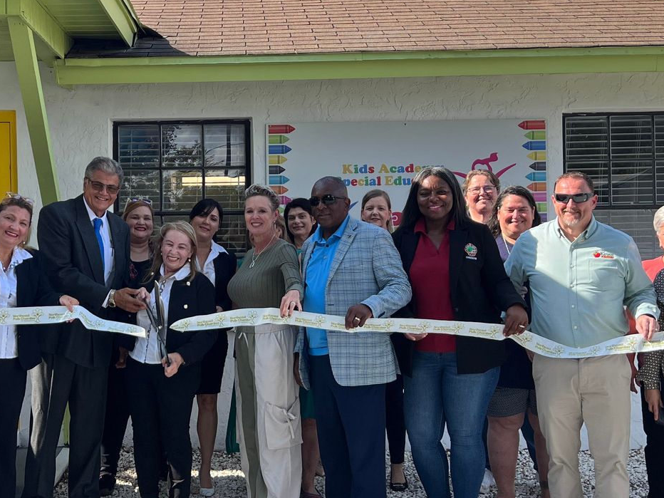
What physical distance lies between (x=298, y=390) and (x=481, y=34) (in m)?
3.39

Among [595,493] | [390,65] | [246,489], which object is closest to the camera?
[595,493]

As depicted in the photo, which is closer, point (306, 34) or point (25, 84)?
point (25, 84)

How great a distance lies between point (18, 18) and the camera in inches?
205

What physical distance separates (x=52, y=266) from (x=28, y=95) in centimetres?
139

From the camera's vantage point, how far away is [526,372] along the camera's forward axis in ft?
16.4

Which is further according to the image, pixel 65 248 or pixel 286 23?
pixel 286 23

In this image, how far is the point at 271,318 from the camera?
4701 mm

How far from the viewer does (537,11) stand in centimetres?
775

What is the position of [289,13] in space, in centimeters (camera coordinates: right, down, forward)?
(-36, -197, 755)

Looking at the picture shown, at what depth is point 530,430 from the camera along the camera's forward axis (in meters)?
5.61

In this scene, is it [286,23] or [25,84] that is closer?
[25,84]

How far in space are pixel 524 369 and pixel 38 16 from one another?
12.0ft

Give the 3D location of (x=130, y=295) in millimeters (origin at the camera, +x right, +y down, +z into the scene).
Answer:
(-1091, 252, 4830)

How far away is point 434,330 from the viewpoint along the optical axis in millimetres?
4579

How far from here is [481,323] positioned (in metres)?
4.61

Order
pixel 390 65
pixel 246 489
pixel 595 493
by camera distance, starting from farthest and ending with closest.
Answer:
pixel 390 65
pixel 246 489
pixel 595 493

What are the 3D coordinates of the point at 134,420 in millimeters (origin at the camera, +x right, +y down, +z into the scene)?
(-1097, 955, 4974)

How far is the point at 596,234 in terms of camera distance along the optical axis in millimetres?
4588

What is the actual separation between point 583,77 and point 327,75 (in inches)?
87.5

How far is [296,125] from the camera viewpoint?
722 centimetres

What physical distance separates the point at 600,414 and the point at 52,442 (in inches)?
115

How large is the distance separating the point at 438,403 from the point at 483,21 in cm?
375
